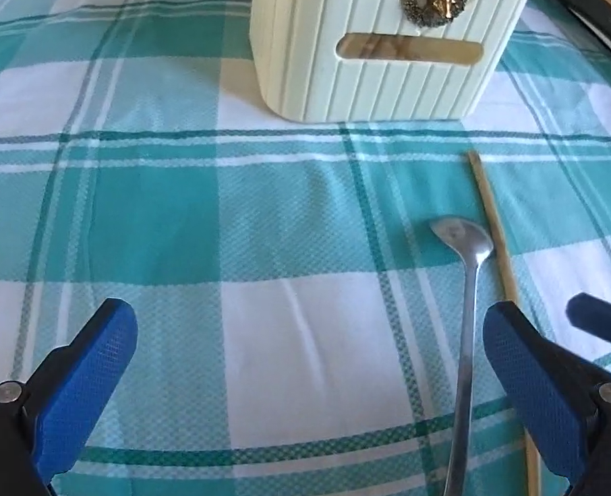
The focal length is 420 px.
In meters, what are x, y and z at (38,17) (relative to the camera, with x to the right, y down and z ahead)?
(-0.251, -0.202, 0.282)

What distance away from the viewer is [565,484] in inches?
5.90

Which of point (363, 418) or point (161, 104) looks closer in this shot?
point (363, 418)

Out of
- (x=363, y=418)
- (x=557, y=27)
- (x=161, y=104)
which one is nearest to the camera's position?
(x=363, y=418)

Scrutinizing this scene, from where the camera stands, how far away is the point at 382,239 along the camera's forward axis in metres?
0.21

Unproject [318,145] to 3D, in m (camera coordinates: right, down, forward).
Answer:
(0.008, -0.060, 0.240)

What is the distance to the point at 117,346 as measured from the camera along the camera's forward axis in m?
0.10

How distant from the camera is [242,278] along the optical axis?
7.51 inches

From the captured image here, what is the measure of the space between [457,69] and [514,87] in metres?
0.12

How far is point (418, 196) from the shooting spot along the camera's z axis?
231 millimetres

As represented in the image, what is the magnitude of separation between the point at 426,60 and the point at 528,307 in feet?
0.51

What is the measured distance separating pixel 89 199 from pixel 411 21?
197mm

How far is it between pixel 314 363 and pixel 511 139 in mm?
216

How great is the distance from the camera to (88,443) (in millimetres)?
140

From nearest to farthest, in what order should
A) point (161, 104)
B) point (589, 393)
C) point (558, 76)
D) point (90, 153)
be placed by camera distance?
point (589, 393), point (90, 153), point (161, 104), point (558, 76)

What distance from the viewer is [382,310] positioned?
0.19 meters

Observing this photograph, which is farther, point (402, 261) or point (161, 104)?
point (161, 104)

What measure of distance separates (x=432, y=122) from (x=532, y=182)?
82 millimetres

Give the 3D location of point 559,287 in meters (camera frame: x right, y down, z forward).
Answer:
(0.147, 0.028, 0.211)

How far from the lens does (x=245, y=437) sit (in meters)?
0.15

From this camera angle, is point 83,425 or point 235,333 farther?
point 235,333

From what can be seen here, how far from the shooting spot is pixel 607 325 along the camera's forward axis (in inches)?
6.25

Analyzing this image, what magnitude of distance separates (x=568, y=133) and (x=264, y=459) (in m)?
0.33
